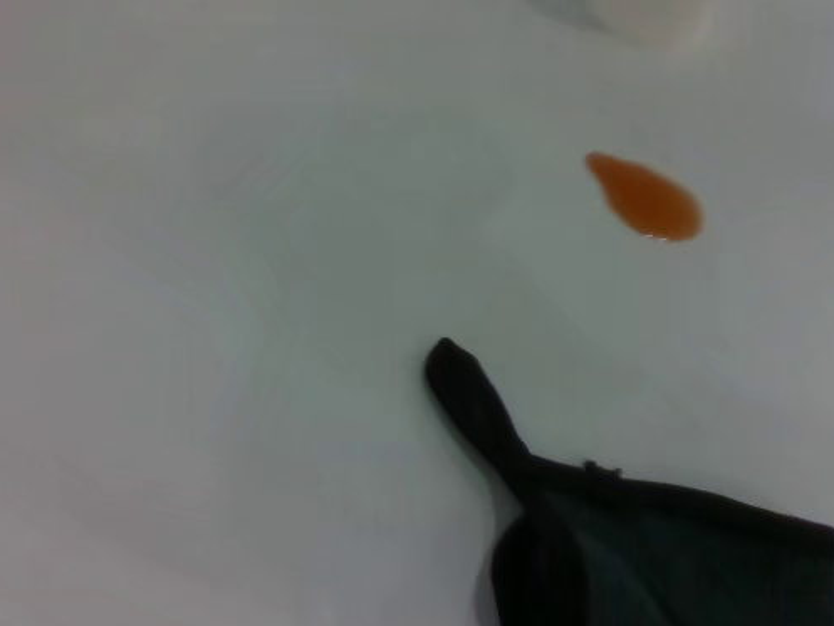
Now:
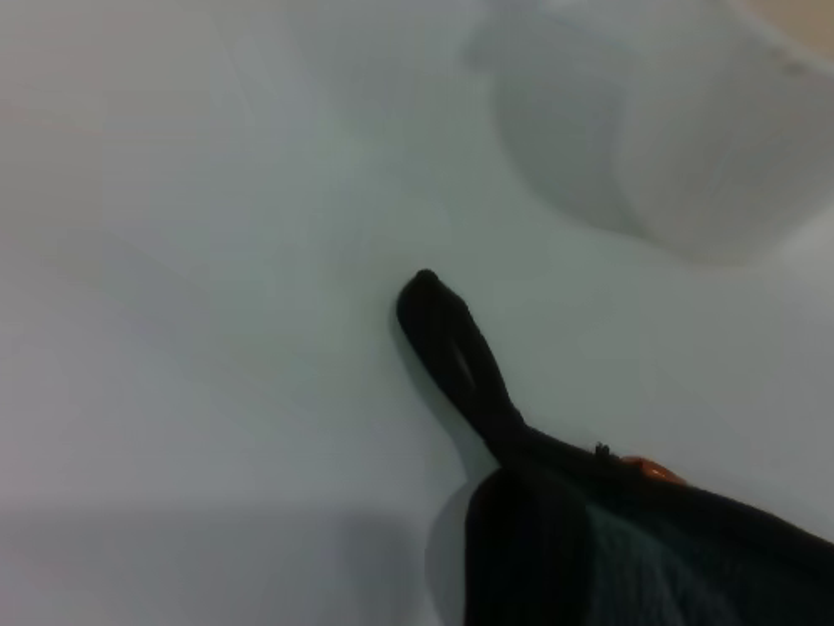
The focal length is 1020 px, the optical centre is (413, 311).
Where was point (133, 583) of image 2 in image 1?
[324, 198]
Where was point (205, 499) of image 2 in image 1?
[360, 160]
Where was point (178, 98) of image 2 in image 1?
out of view
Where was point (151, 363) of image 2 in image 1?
[318, 91]
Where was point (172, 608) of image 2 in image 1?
[348, 211]
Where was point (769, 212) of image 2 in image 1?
[687, 1]
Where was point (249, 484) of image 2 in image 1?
[385, 154]
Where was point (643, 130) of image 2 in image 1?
out of view
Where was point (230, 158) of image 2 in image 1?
out of view
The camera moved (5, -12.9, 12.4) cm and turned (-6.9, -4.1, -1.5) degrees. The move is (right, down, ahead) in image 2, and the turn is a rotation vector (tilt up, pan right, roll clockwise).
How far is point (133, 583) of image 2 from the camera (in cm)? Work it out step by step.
Same point in image 1: (324, 198)
Lens distortion: small
Corrected for the turn = (324, 198) rotated by (6.9, 4.1, 1.5) degrees = (401, 71)
Parallax in y = 71 − 583 = -512 px
Pixels from centre = 71 − 311 = -240 px
Depth = (focal length × move down − pixels from centre × move ahead) / parallax = (1020 × (-12.9) − (-240) × 12.4) / (-512) = (-13158 − (-2976)) / (-512) = -10182 / (-512) = 19.9 cm
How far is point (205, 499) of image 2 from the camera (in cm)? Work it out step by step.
Same point in image 1: (360, 160)
Lens distortion: small
Corrected for the turn = (360, 160) rotated by (6.9, 4.1, 1.5) degrees = (438, 31)
Parallax in y = 31 − 499 = -468 px
Pixels from centre = 31 − 311 = -280 px
Depth = (focal length × move down − pixels from centre × move ahead) / parallax = (1020 × (-12.9) − (-280) × 12.4) / (-468) = (-13158 − (-3472)) / (-468) = -9686 / (-468) = 20.7 cm
